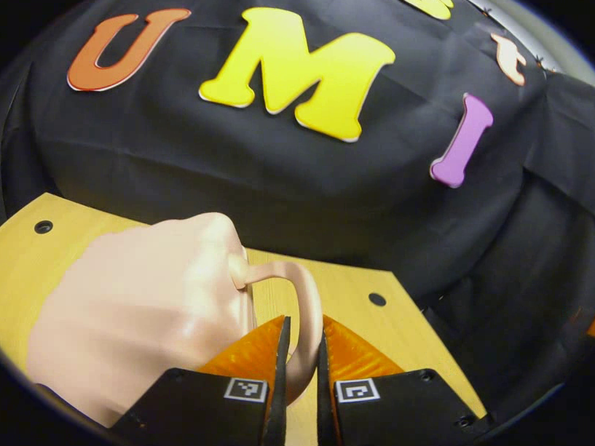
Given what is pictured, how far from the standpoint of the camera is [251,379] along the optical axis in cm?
6.8

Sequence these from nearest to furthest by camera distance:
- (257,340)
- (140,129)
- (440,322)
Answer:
1. (257,340)
2. (140,129)
3. (440,322)

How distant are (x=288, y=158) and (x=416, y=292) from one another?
2.328ft

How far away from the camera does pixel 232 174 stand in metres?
0.434

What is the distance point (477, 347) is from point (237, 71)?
118.8cm

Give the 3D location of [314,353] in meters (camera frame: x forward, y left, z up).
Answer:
(0.103, -0.008, -0.077)

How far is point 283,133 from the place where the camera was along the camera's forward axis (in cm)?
41.1

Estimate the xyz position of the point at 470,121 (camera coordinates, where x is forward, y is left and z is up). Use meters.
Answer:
(0.436, -0.465, 0.312)

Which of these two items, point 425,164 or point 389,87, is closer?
point 389,87

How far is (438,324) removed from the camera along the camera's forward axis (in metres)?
0.612

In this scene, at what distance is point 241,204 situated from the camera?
0.471 metres

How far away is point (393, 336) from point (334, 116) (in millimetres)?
535

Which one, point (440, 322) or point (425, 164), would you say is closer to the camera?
point (425, 164)

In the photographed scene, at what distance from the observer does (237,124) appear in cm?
38.7

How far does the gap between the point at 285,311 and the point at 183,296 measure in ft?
1.036

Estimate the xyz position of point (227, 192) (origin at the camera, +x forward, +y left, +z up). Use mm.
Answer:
(451, 142, 70)

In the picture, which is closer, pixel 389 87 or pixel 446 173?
pixel 389 87

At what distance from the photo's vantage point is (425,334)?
436mm

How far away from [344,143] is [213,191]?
289 mm

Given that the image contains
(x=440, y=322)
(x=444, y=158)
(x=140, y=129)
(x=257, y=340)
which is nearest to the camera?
(x=257, y=340)

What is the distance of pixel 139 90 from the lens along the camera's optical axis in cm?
30.4

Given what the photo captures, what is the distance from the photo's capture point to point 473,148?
0.478m

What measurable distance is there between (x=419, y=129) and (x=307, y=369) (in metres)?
0.549
